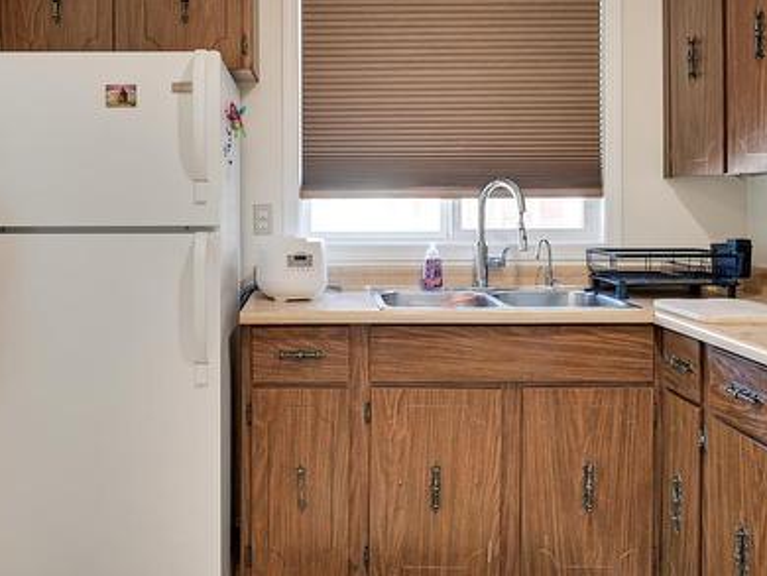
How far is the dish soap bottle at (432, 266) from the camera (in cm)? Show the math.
Endpoints: (431, 242), (431, 290)
Actual span: about 17.5 cm
Apparent span = 290 - 242 = 48 px
Focal length: about 670 px
Depth = focal length * actual span / apparent span = 670 * 17.5 / 48 = 244.3 cm
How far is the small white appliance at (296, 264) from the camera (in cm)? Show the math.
Endpoints: (256, 268), (327, 268)
Actual span: about 23.1 cm
Apparent span = 327 - 256 = 71 px
Depth = focal length * actual span / apparent span = 670 * 23.1 / 71 = 218.0 cm
